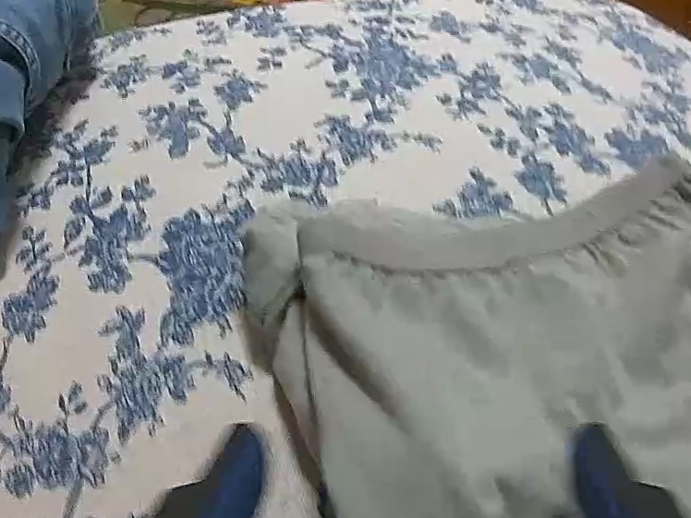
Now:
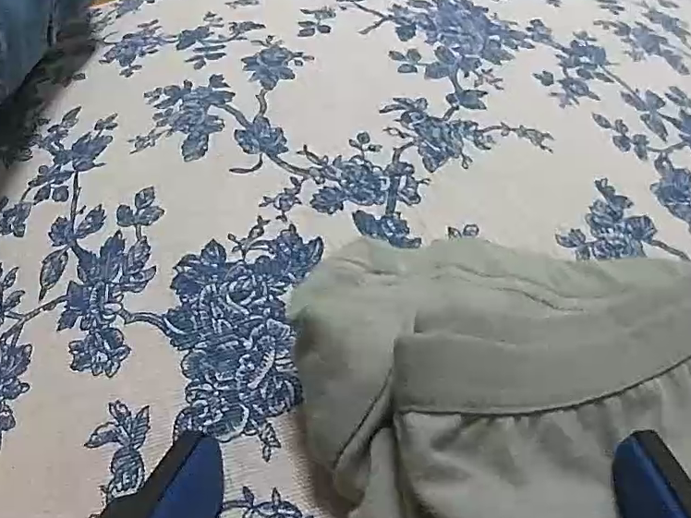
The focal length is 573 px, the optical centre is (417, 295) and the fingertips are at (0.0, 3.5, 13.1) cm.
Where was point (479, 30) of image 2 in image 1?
[398, 63]
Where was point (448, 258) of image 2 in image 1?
[347, 209]
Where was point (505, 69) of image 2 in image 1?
[414, 93]
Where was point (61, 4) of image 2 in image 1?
[74, 38]
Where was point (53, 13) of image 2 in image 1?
[68, 45]
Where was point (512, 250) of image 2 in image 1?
[395, 209]
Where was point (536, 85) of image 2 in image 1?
[436, 105]
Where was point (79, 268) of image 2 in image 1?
[94, 228]
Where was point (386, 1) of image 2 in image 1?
[328, 42]
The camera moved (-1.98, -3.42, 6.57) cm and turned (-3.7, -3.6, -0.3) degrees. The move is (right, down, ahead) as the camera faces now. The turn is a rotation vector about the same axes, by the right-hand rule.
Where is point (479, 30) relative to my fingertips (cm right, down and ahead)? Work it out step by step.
Match in image 1: (398, 63)
Lens distortion: too large to triangulate
Estimated depth ≈ 25.0 cm
Right of the camera ≈ 3.0 cm
Down from the camera ≈ -12.6 cm
Offset = (right, down, depth) − fingertips = (3.0, -12.6, 25.0) − (0.0, 3.5, 13.1) = (3.0, -16.1, 11.9) cm
Would closing now pinch that exact spot? no
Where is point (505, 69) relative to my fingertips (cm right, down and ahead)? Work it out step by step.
Match in image 1: (414, 93)
Lens distortion: too large to triangulate
Estimated depth ≈ 22.6 cm
Right of the camera ≈ 3.7 cm
Down from the camera ≈ -9.5 cm
Offset = (right, down, depth) − fingertips = (3.7, -9.5, 22.6) − (0.0, 3.5, 13.1) = (3.7, -13.0, 9.5) cm
Would closing now pinch that exact spot? no
